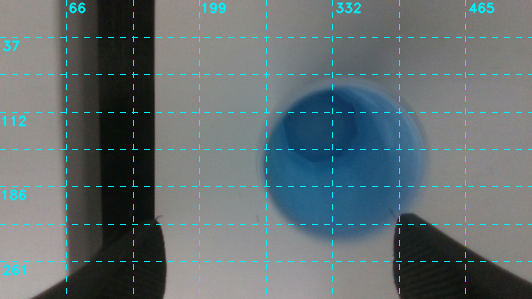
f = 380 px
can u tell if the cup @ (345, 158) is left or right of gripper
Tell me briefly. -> Right!
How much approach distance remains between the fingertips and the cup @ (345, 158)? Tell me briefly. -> About 10.8 cm.
